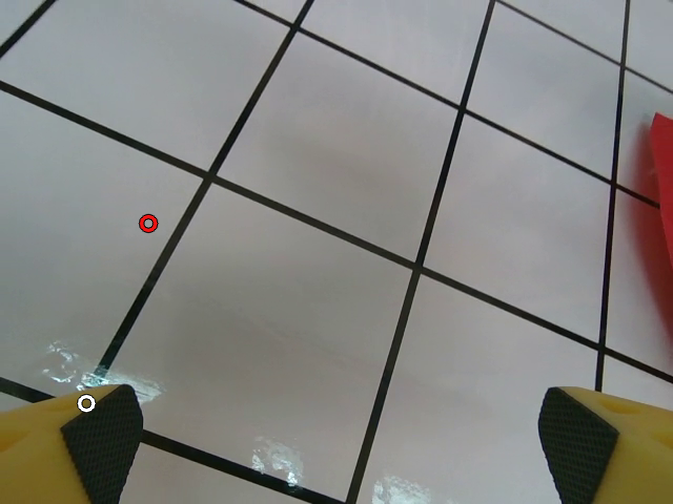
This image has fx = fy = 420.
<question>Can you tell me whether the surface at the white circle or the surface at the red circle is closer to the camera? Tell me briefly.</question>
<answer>The surface at the white circle, I think.</answer>
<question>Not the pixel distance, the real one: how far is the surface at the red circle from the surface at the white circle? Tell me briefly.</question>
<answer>Roughly 3.8 in in a straight line.</answer>
